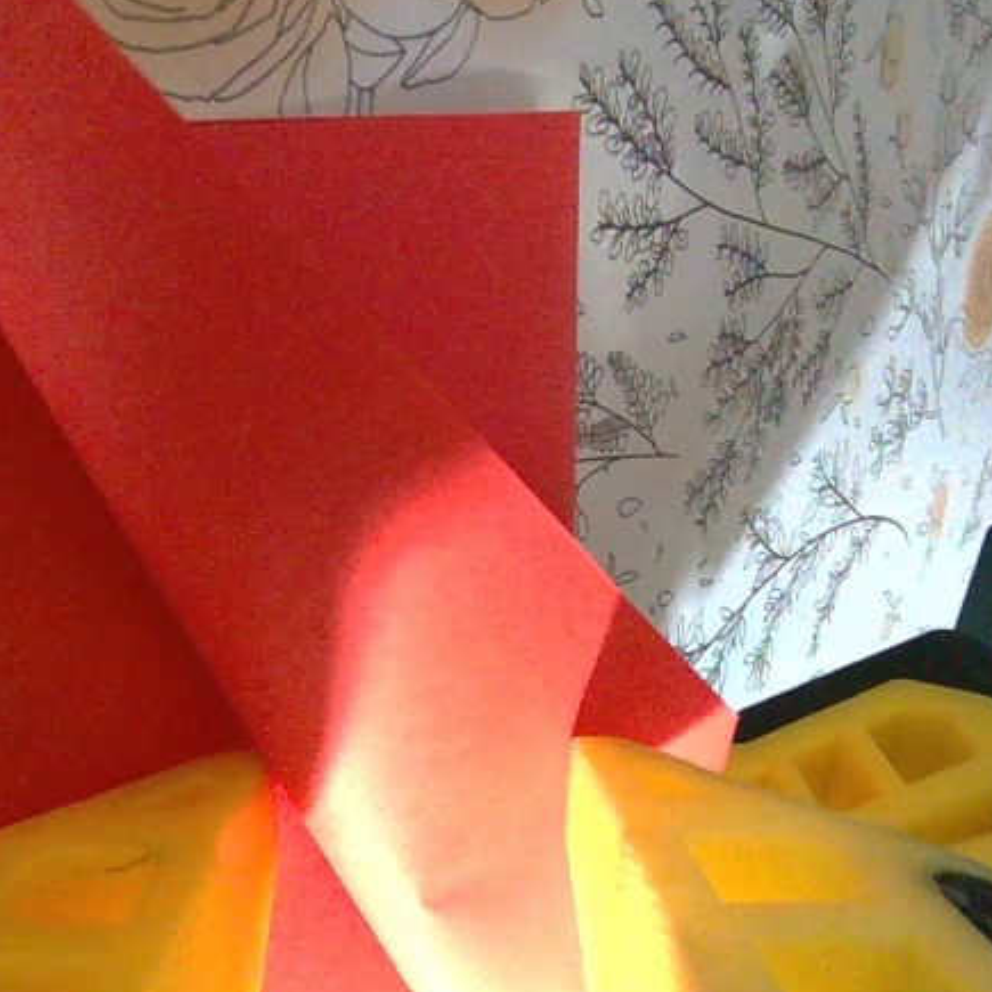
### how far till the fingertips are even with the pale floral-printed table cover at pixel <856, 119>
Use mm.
113 millimeters.

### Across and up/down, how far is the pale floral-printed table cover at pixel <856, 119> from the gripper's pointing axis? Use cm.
Right: 8.5 centimeters and up: 5.7 centimeters.

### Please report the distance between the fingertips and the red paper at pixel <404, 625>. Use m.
0.022 meters.

